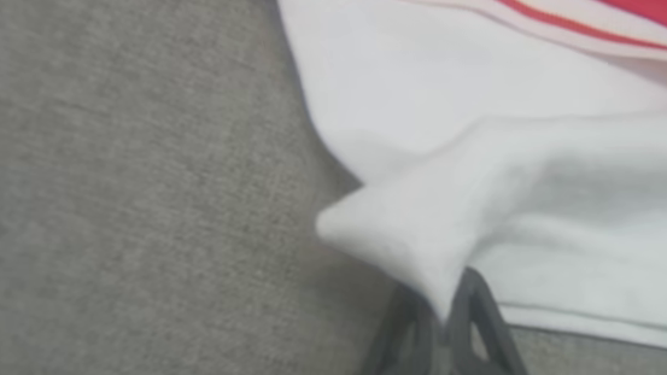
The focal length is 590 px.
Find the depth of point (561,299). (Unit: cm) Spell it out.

eleven centimetres

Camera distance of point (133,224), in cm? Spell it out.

eleven centimetres

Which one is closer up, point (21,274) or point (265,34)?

point (21,274)

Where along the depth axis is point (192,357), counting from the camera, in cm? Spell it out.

ten centimetres

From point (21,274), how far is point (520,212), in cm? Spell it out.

nine centimetres

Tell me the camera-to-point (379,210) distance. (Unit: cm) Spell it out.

ten centimetres

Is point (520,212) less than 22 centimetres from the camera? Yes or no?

yes

